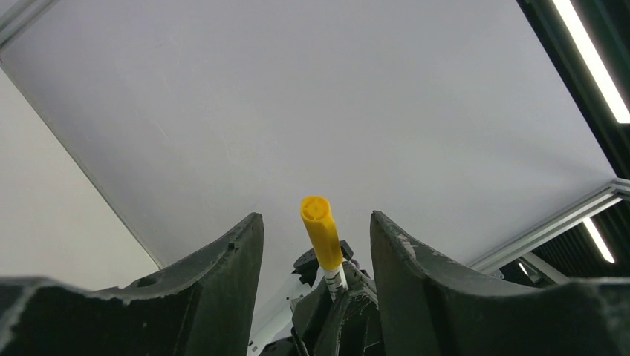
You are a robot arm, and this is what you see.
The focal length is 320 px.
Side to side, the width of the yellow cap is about 11 mm.
